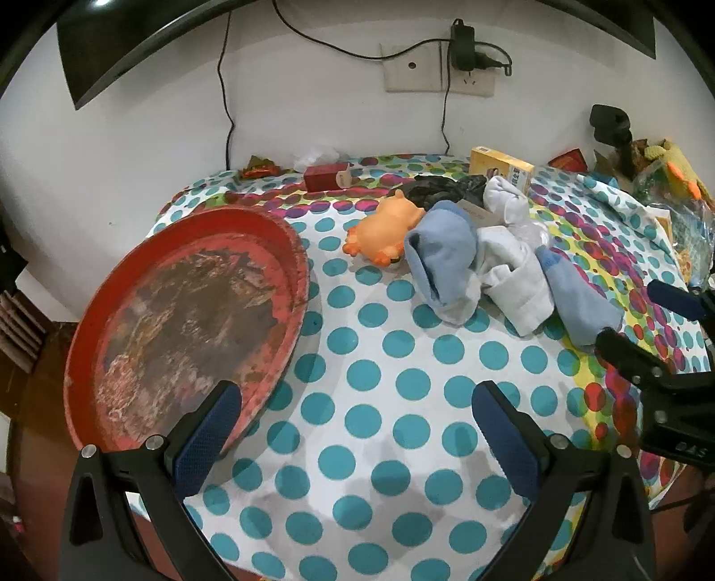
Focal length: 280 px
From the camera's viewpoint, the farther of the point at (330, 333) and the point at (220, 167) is the point at (220, 167).
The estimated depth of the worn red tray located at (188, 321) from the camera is 24.6 cm.
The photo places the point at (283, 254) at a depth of 27.1 cm.
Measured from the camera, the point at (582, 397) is 15.1 cm away.
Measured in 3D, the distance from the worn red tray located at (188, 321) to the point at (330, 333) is 15.4 cm.
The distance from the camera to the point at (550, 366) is 17.3 cm.
